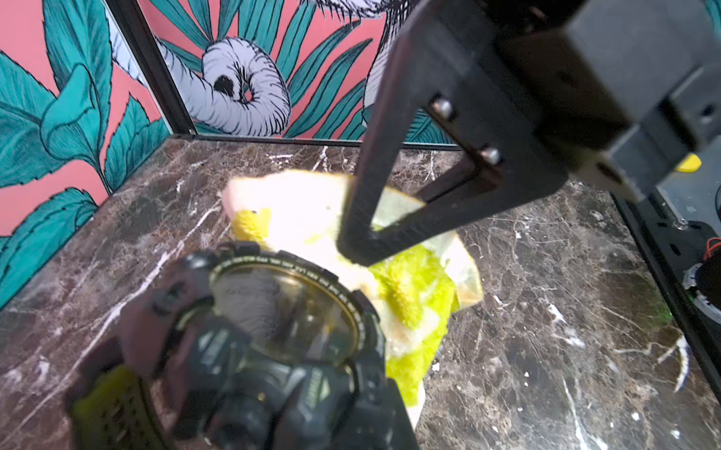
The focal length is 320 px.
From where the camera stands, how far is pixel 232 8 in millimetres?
492

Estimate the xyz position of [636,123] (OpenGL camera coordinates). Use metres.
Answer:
(0.056, 0.019, -0.062)

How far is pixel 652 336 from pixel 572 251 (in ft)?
0.335

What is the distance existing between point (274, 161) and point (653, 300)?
51.3 centimetres

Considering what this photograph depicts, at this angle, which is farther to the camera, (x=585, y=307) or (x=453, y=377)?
(x=585, y=307)

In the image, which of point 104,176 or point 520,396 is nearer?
point 520,396

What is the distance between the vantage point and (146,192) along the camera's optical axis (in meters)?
0.494

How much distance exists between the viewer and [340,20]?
0.478 m

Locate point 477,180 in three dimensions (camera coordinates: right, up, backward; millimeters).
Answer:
(38, 14, -103)

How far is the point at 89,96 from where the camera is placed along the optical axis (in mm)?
488

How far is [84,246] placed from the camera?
43.0 centimetres

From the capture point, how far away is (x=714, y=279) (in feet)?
0.924

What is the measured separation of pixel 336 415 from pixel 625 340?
0.348 m

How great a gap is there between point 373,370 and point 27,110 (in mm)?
572

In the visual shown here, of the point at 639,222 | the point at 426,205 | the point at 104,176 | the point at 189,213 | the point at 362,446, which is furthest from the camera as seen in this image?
the point at 104,176

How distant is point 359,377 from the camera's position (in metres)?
0.070

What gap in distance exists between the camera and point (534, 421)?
10.26 inches
